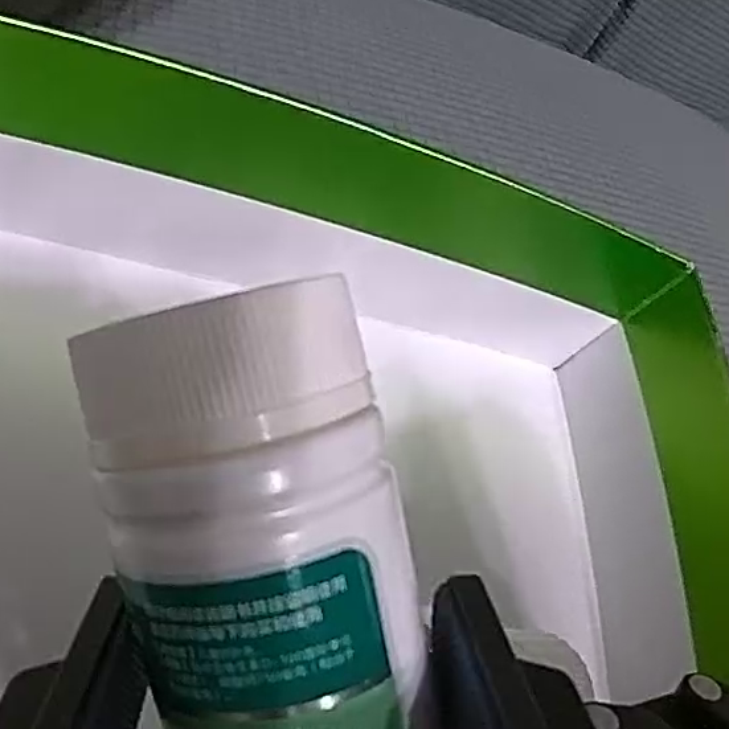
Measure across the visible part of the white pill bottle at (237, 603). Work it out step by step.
True size ≈ 3.5 cm
Edges: (135, 629), (412, 560)
Apparent size = √((412 - 135)² + (629 - 560)²) = 285 px
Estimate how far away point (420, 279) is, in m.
0.236
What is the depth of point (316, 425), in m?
0.090
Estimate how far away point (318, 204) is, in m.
0.207
